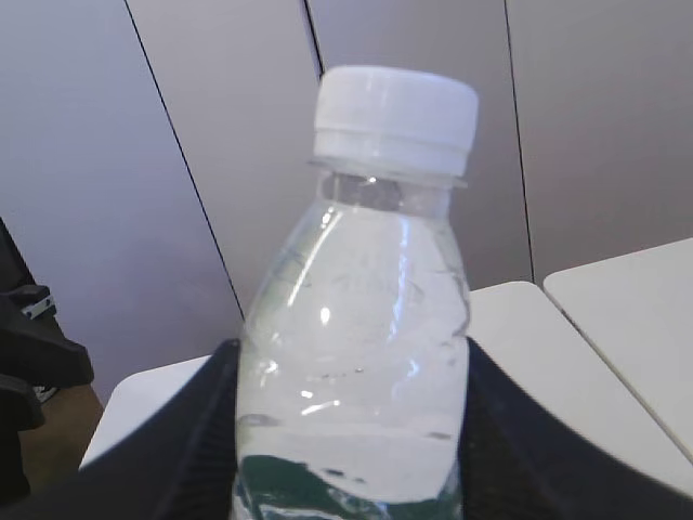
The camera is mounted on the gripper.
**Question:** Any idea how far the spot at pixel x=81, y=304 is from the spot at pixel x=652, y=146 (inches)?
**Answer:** 58.1in

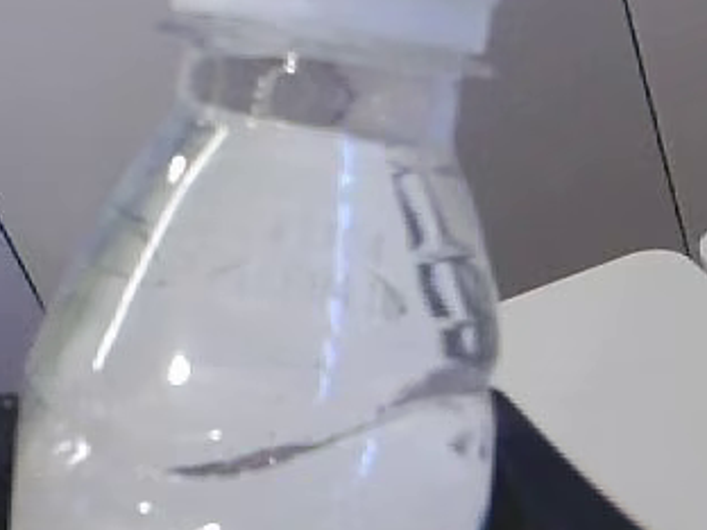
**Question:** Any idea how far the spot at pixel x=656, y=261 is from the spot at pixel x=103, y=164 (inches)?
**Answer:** 29.5in

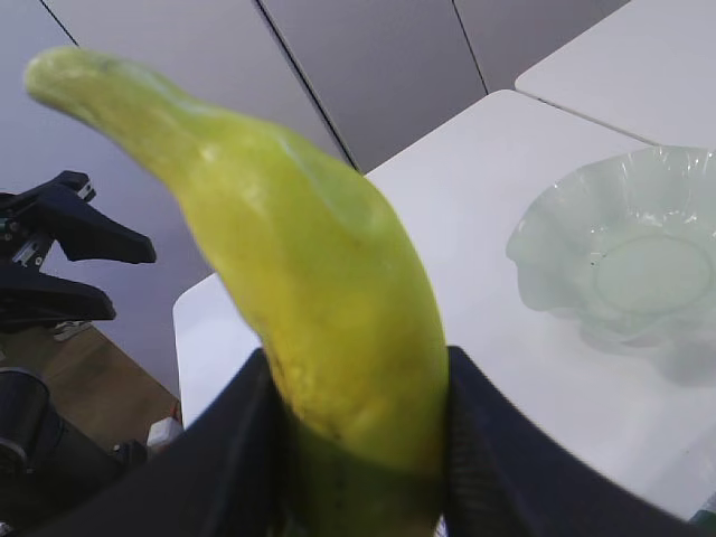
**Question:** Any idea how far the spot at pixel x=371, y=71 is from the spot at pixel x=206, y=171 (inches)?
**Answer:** 51.6in

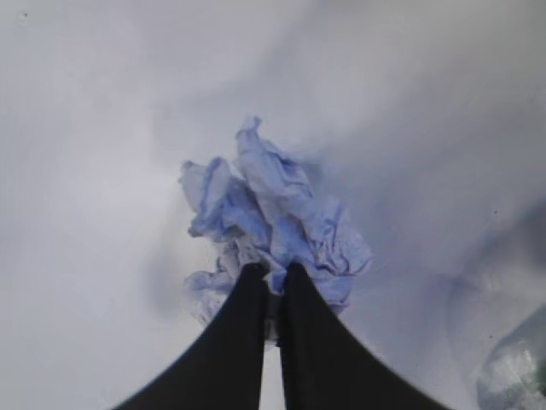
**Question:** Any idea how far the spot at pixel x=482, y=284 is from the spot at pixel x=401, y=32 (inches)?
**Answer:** 4.0in

